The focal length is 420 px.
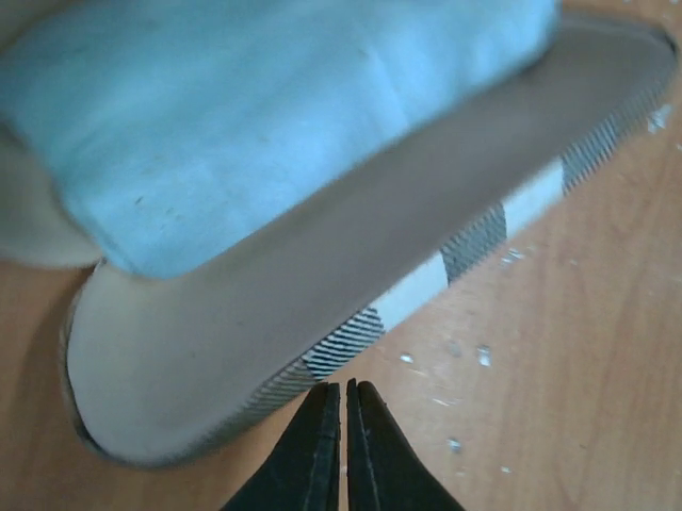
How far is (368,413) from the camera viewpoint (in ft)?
0.246

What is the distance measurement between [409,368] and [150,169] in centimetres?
9.2

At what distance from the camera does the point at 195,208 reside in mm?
99

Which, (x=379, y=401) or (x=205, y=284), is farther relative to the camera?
(x=205, y=284)

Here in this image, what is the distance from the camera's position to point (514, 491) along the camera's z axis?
137mm

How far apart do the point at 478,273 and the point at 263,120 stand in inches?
3.24

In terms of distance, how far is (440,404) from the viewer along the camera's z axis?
132mm

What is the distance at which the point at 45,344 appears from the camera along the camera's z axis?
110mm

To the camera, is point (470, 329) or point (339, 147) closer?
point (339, 147)

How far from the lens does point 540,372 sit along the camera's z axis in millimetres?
140

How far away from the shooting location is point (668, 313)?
152mm

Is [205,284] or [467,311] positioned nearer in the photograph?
[205,284]

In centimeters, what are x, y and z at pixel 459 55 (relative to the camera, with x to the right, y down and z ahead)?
(3.3, -5.5, 11.3)

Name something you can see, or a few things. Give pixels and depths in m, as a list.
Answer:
- light-blue cloth (277, 117): 0.102 m

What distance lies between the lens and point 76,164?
92mm

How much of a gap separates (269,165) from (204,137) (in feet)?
0.053

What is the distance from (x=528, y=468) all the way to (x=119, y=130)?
0.157 m

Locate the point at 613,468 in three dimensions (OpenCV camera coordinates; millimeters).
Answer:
(97, 75, 146)
